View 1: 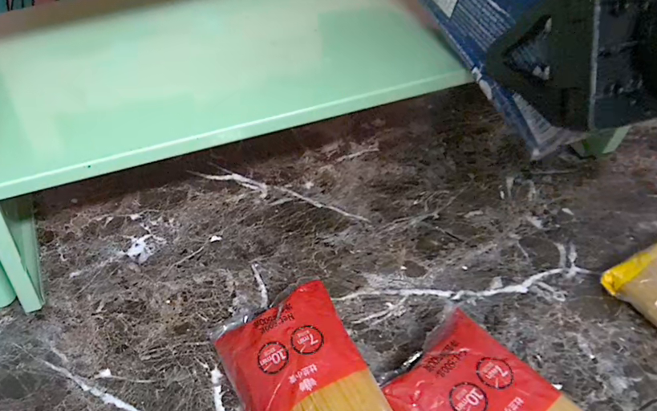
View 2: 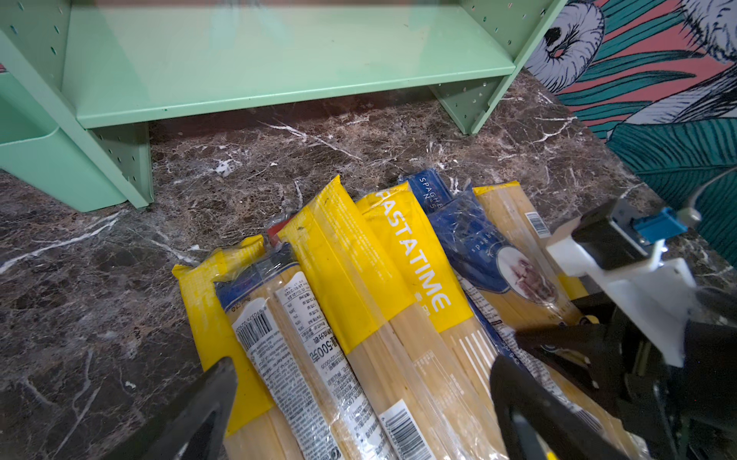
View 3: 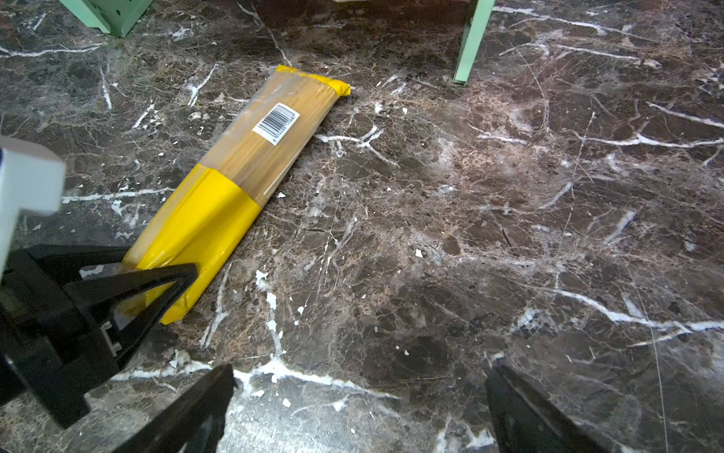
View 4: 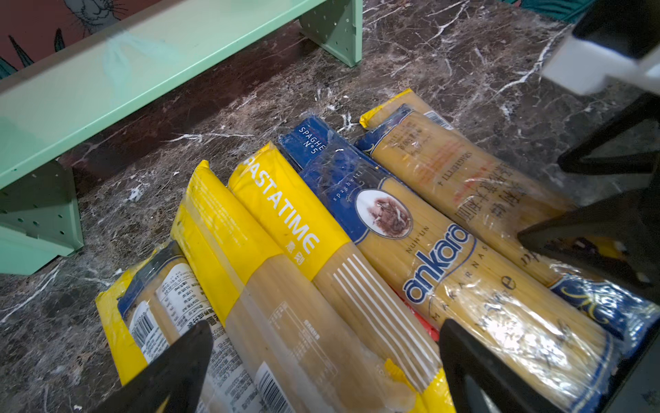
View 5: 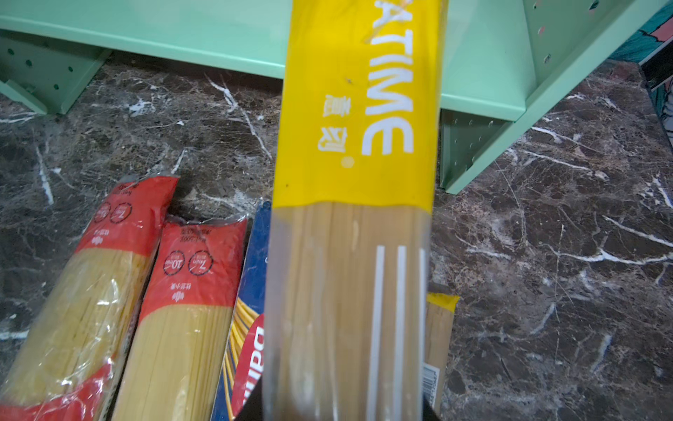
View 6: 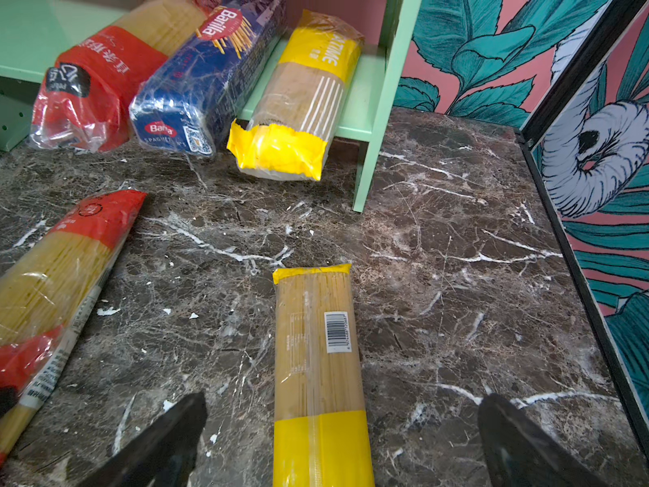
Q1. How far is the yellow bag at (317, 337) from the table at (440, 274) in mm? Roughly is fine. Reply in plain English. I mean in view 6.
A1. In the real scene, the yellow bag at (317, 337) and the table at (440, 274) are separated by 181mm, point to point.

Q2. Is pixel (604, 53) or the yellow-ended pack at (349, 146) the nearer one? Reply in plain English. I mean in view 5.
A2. Of pixel (604, 53) and the yellow-ended pack at (349, 146), the one in front from the camera's view is the yellow-ended pack at (349, 146).

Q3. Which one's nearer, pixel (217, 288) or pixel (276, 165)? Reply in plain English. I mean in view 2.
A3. Between pixel (217, 288) and pixel (276, 165), the one more in the foreground is pixel (217, 288).

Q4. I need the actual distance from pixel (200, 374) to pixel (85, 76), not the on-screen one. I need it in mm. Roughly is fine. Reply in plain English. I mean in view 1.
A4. Measured in 3D, the distance from pixel (200, 374) to pixel (85, 76) is 209mm.

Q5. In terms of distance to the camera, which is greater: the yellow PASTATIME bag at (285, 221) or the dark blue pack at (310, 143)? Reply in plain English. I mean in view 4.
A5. Ranking the yellow PASTATIME bag at (285, 221) and the dark blue pack at (310, 143) by depth, the farther comes out as the dark blue pack.

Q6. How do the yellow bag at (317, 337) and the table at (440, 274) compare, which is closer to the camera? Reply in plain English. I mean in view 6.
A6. When the yellow bag at (317, 337) and the table at (440, 274) are compared by distance to the camera, the closer is the yellow bag.

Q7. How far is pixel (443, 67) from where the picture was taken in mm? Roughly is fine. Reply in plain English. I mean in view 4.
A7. The camera is separated from pixel (443, 67) by 377mm.

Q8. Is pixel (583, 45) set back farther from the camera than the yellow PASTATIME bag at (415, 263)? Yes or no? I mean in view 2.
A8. yes

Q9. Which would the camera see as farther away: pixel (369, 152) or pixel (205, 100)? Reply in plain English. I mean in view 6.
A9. Of pixel (369, 152) and pixel (205, 100), the one farther from the camera is pixel (369, 152).

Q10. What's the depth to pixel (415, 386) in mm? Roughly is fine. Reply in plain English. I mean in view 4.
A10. The camera sees pixel (415, 386) at a depth of 146mm.

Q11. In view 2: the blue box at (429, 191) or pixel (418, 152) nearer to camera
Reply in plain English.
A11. Comparing the blue box at (429, 191) and pixel (418, 152), the smaller distance from the camera belongs to the blue box at (429, 191).

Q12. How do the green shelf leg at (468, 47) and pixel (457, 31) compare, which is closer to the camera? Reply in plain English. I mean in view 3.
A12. Weighing the green shelf leg at (468, 47) against pixel (457, 31) for camera distance, the nearer is the green shelf leg at (468, 47).

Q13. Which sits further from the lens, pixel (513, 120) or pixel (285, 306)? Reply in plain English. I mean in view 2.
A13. Comparing how far pixel (285, 306) and pixel (513, 120) are from the camera, the farther is pixel (513, 120).

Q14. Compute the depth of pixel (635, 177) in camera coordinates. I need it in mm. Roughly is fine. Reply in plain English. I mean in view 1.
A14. The z-distance from the camera to pixel (635, 177) is 547mm.

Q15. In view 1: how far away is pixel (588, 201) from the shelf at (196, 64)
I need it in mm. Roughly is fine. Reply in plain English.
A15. In the real scene, the shelf at (196, 64) and pixel (588, 201) are separated by 343mm, point to point.

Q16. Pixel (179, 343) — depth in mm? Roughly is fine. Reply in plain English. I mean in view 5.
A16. Along the camera's viewing axis, pixel (179, 343) is 184mm out.

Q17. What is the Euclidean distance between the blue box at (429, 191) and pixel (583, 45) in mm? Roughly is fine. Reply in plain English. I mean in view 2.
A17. Measured in 3D, the distance from the blue box at (429, 191) to pixel (583, 45) is 587mm.

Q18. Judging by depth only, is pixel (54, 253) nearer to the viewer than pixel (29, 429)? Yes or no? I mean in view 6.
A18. no

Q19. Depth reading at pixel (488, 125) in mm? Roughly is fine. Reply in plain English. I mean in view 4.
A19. The camera sees pixel (488, 125) at a depth of 313mm.

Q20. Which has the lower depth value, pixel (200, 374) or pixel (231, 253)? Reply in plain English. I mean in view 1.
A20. Looking at pixel (200, 374) and pixel (231, 253), the camera sits closer to pixel (200, 374).

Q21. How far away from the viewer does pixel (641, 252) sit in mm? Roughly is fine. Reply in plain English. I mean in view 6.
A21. Seen from the camera, pixel (641, 252) lies at a depth of 339mm.

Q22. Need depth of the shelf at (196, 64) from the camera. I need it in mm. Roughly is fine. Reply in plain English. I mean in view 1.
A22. The camera is separated from the shelf at (196, 64) by 382mm.

